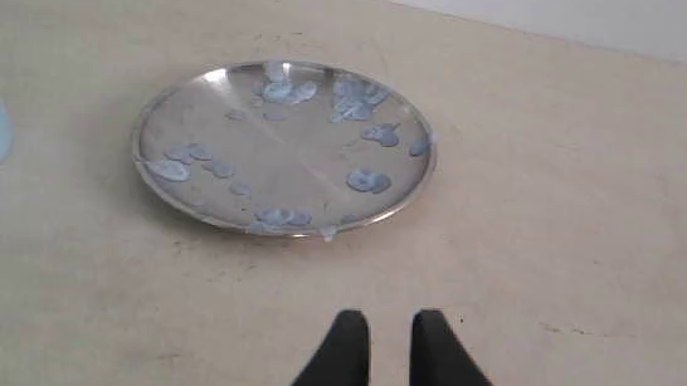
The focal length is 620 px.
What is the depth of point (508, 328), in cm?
33.7
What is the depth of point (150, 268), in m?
0.339
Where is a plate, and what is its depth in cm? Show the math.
Location: (271, 151)
Opposite edges: (133, 137), (434, 160)
Apparent size = √((434 − 133)² + (160 − 137)²) = 302 px
Real size ≈ 20.0 cm
Distance from the camera = focal length × real size / apparent size = 620 × 20.0 / 302 = 41.1 cm
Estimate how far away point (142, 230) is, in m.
0.361
